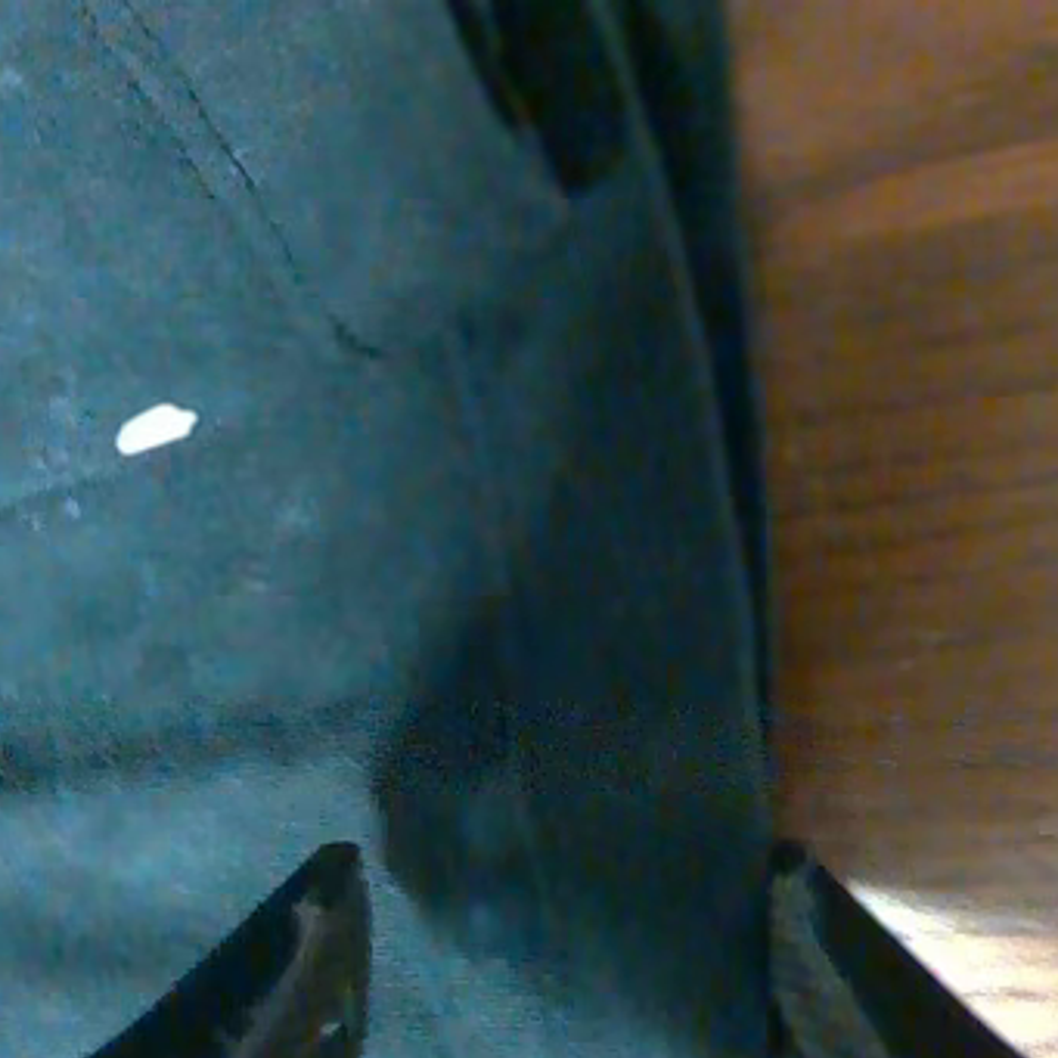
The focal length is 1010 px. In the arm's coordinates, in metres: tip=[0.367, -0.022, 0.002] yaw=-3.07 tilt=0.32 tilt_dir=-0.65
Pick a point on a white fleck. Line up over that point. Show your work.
White fleck: pixel (165, 423)
Where the gripper would land: (576, 879)
Gap right in the image ≈ -0.043 m
Gap up in the image ≈ 0.045 m
Image right, in the arm's axes = (cos(yaw), sin(yaw)) = (cos(-3.07), sin(-3.07)) = (-0.997, -0.072)
Image up, in the arm's axes = (-sin(yaw), cos(yaw)) = (0.072, -0.997)
Move = gap right × image right + gap up × image up = -0.043 × (-0.997, -0.072) + 0.045 × (0.072, -0.997) = (0.046, -0.042) m
New position = tip + move = (0.367, -0.022) + (0.046, -0.042) = (0.413, -0.064) m
Length of the move = √(0.046² + (-0.042)²) = 0.062 m
Lined up already (within 0.02 m)? 0.062 ≥ 0.02, so no
